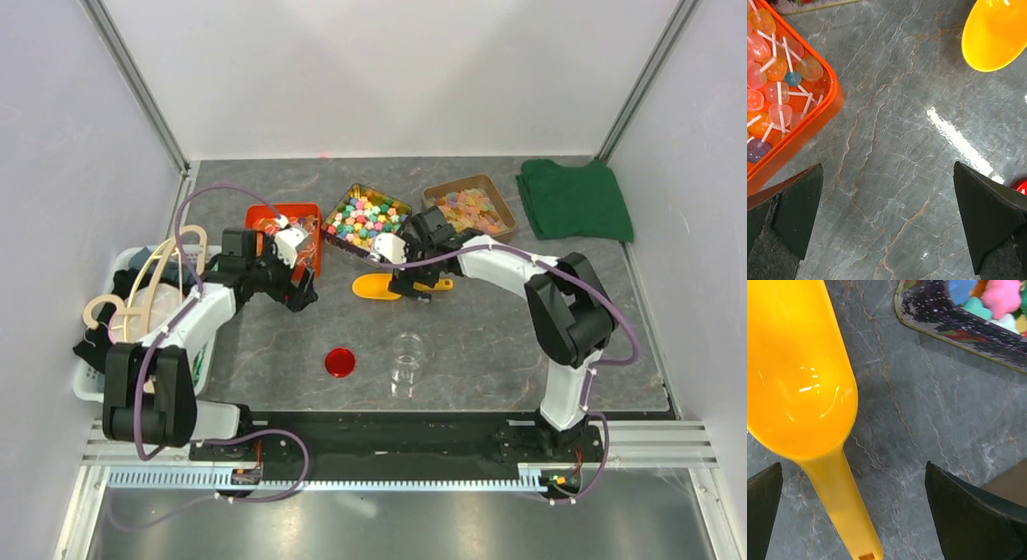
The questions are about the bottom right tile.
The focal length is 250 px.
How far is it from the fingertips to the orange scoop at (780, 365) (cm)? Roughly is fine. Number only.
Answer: 7
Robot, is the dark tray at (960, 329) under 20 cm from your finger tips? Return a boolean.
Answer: true
